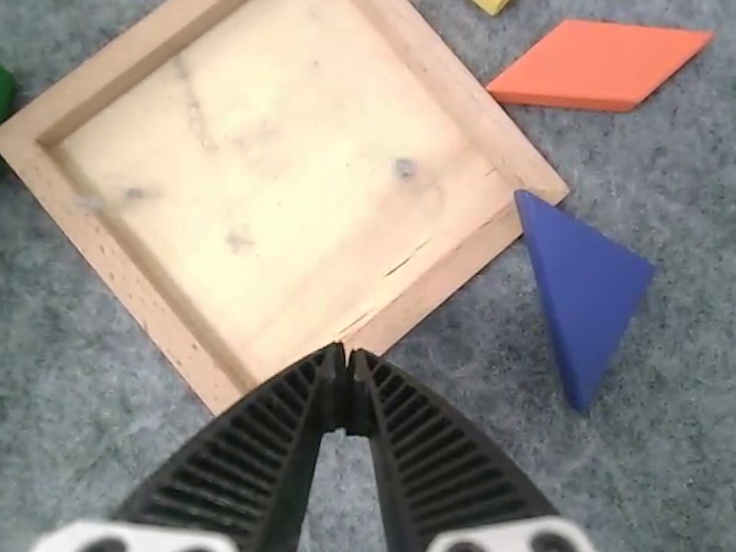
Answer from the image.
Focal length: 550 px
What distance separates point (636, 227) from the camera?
~176 mm.

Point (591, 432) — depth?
~170 mm.

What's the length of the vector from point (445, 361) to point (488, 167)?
~63 mm.

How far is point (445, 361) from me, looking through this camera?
~171 mm.

